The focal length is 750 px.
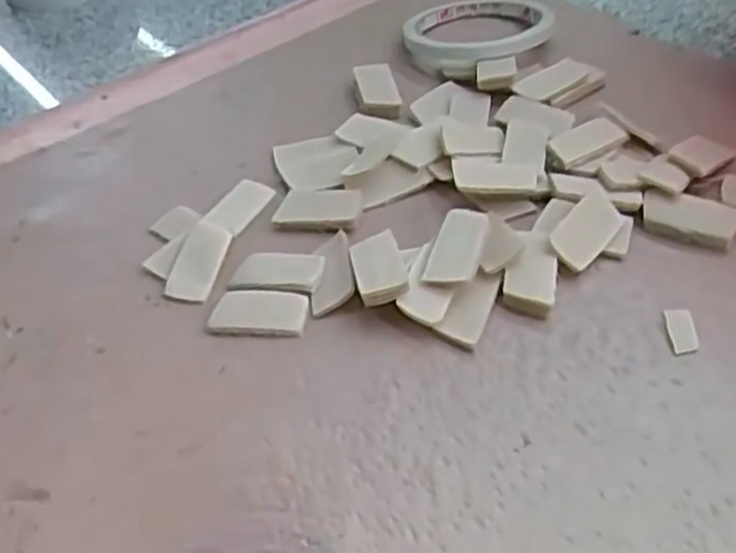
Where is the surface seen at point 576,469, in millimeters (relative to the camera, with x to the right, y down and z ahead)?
(78, 72, 279)

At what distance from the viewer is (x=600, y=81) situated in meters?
0.440

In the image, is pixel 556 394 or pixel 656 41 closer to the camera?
pixel 556 394

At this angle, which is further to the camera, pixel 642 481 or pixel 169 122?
pixel 169 122

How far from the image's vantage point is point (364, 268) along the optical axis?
1.128 ft

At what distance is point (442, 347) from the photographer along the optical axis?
0.322 m

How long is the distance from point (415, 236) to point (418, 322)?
69 millimetres

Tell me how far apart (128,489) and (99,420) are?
0.037m

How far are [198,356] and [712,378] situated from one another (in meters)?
0.217

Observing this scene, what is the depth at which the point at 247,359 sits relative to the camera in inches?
12.99

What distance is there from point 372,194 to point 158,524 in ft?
0.620

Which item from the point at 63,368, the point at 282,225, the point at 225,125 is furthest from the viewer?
the point at 225,125

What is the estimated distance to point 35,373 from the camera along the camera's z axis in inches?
13.35

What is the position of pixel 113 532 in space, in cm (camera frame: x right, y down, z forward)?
(-9.6, 9.6, 28.1)

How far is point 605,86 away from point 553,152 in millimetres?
81

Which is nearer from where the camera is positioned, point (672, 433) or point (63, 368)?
point (672, 433)

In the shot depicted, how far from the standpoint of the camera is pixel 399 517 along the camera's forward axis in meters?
0.274

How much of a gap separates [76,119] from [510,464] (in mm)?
353

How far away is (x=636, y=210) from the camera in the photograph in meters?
0.358

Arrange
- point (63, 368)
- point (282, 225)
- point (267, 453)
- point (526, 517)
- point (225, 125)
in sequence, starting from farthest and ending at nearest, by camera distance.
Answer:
point (225, 125), point (282, 225), point (63, 368), point (267, 453), point (526, 517)

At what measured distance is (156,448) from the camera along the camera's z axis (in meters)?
0.303

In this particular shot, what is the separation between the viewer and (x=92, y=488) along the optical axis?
0.294 metres

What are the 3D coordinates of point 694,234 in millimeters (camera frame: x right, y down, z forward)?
(152, -19, 349)
